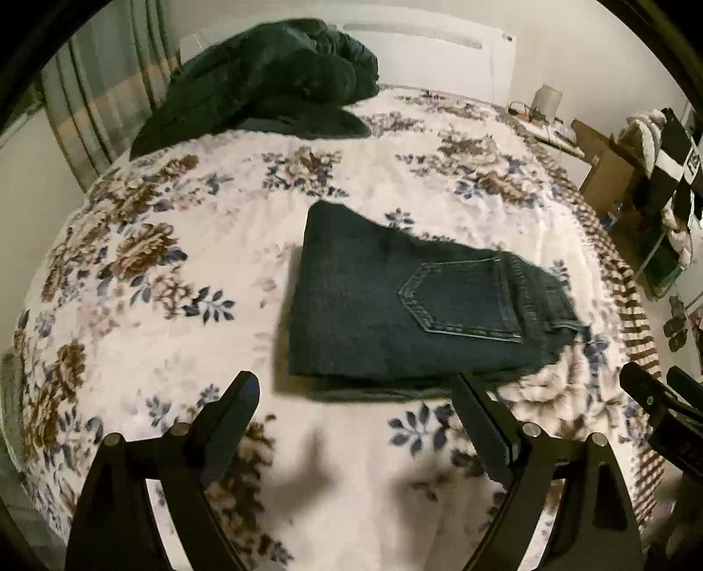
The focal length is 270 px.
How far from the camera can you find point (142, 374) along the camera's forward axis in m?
0.241

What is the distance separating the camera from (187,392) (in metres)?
0.237

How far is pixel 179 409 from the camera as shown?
0.226 m

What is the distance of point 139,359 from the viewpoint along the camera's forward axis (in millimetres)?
249

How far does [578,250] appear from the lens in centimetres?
40.0

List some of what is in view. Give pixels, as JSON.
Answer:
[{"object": "floral bedspread", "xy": [176, 272]}]

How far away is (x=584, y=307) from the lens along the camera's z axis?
32.6cm

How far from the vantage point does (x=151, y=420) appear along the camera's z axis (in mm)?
214

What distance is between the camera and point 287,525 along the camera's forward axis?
0.174 m
